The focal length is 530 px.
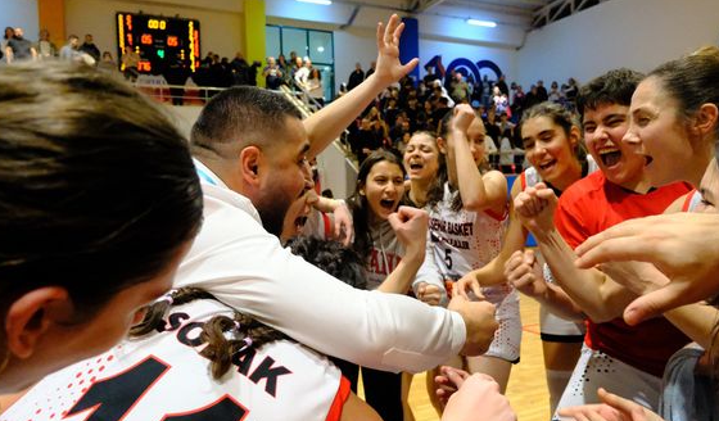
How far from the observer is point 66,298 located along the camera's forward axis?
0.66 metres

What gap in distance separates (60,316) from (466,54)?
1979 centimetres

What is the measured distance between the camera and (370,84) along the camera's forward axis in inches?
88.1

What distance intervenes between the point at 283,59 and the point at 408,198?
39.6ft

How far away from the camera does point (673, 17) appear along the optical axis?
14.8 m

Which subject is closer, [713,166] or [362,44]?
[713,166]

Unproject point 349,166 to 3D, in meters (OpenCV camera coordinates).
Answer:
(-0.23, -1.06, 12.70)

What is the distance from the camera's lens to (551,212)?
172cm

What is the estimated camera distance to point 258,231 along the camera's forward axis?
122 cm

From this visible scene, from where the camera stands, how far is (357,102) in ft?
7.35

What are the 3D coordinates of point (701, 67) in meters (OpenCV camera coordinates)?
(1.15, -0.48, 1.76)

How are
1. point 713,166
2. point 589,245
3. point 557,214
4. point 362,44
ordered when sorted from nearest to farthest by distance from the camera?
point 589,245
point 713,166
point 557,214
point 362,44

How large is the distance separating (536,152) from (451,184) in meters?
0.58

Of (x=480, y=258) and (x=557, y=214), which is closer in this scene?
(x=557, y=214)

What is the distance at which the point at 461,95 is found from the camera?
53.7ft

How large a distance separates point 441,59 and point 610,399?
18076 millimetres

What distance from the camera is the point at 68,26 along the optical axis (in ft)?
45.5

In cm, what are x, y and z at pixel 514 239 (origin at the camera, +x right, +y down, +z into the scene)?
(81, 15, 276)

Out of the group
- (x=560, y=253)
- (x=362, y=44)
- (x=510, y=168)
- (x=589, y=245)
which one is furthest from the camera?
(x=362, y=44)

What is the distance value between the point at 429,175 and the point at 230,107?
6.39ft

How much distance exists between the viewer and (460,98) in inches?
644

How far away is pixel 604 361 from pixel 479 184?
1.29m

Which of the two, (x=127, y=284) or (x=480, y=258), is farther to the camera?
(x=480, y=258)
